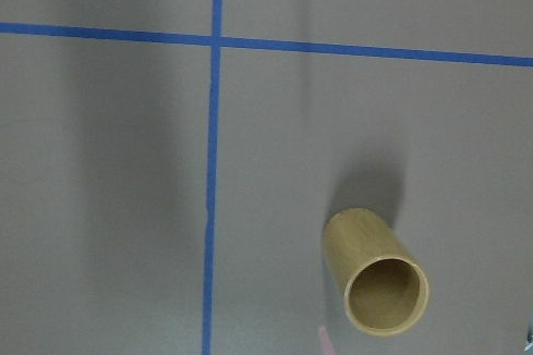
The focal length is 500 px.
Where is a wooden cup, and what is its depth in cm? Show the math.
Pixel: (380, 281)
Edges: (354, 208), (400, 332)
Size in the image = sqrt((400 - 354)^2 + (332 - 208)^2) = 132 px
Real size: about 14.0 cm
Distance = focal length * real size / size in the image = 500 * 14.0 / 132 = 53.0 cm
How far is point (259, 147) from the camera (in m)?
0.553
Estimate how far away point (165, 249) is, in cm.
56.2
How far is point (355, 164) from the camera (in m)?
0.569
